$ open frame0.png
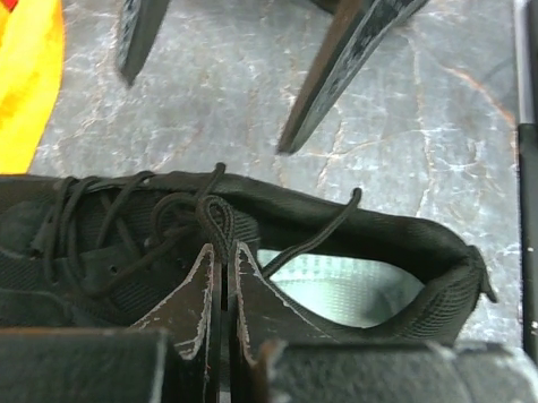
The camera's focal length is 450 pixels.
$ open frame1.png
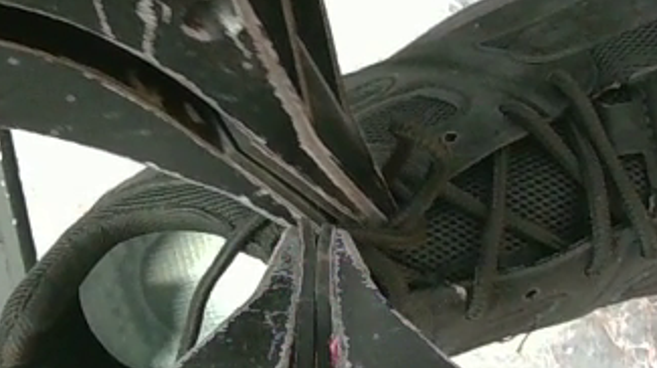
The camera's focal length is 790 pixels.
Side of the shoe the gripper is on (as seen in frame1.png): left
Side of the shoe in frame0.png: left.
